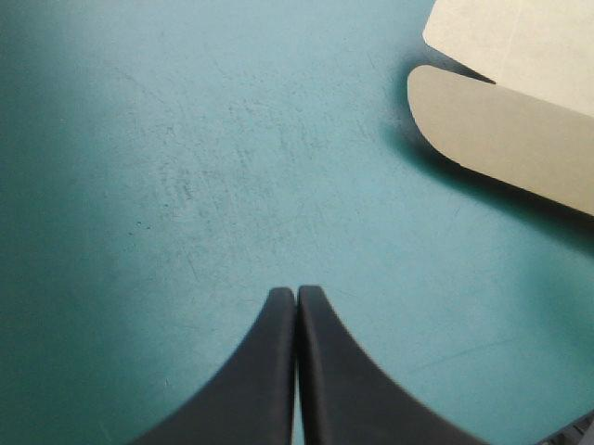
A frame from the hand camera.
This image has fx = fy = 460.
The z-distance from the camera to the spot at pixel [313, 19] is 623 mm.
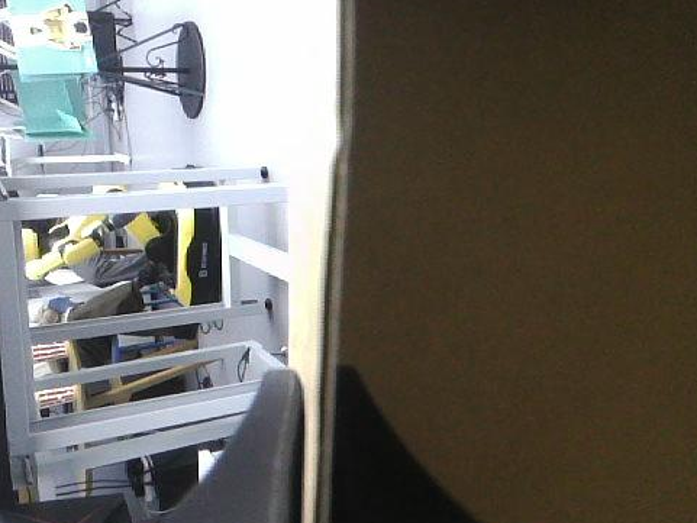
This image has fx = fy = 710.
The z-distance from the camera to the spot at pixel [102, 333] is 2550 mm.
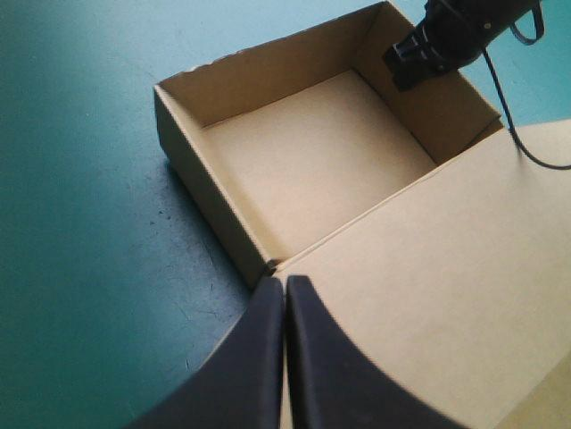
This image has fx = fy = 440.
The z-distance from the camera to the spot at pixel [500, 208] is 365 mm.
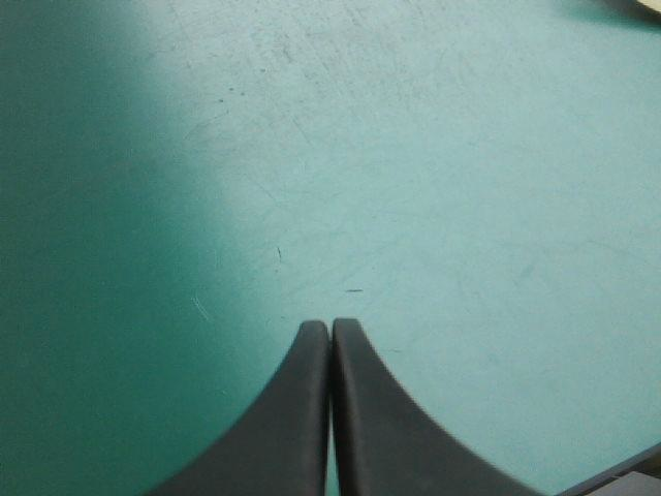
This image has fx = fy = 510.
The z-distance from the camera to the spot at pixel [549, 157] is 343 mm.
